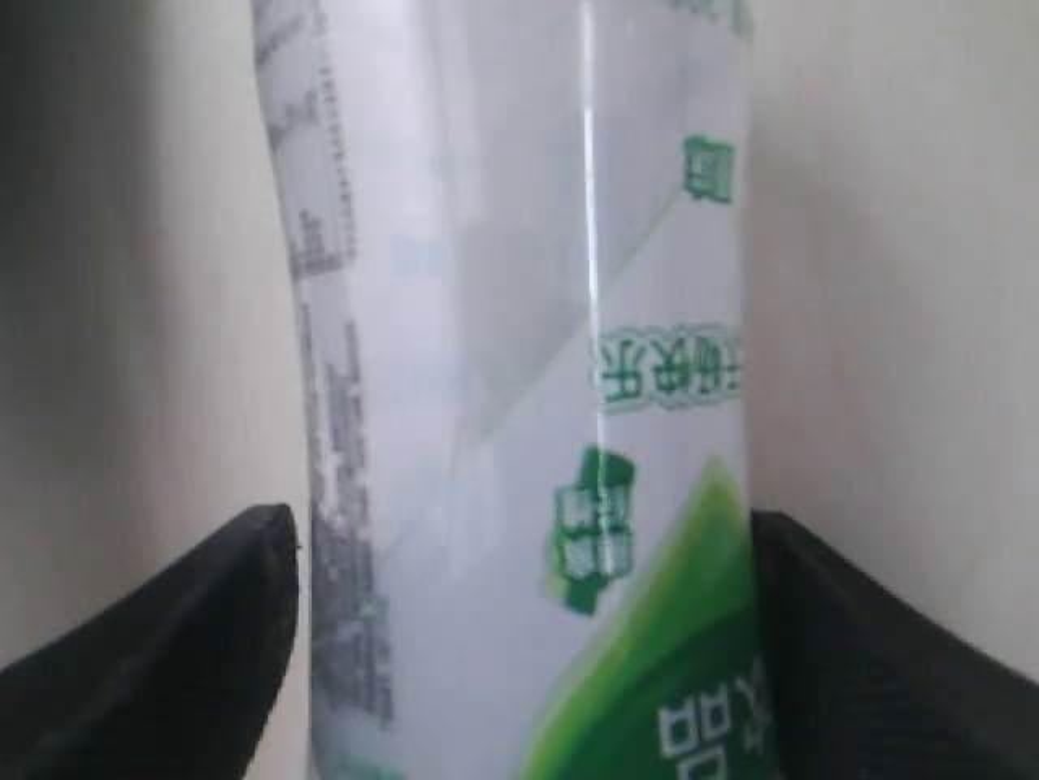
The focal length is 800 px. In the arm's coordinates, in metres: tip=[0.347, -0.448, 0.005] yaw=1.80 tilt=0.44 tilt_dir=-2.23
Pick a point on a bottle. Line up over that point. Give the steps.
Bottle: pixel (520, 408)
Going straight down, the gripper lands at: (527, 566)
Error right in the picture: about 0.010 m
Error up in the picture: about 0.027 m
Picture right, in the arm's axes = (cos(yaw), sin(yaw)) = (cos(1.80), sin(1.80)) = (-0.227, 0.974)
Picture up, in the arm's axes = (-sin(yaw), cos(yaw)) = (-0.974, -0.227)
Move = error right * picture right + error up * picture up = 0.010 * (-0.227, 0.974) + 0.027 * (-0.974, -0.227) = (-0.029, 0.004) m
New position = tip + move = (0.347, -0.448) + (-0.029, 0.004) = (0.318, -0.444) m
Distance to move = sqrt((-0.029)^2 + 0.004^2) = 0.029 m
Already lined up (within 0.02 m)? 0.029 >= 0.02, so no
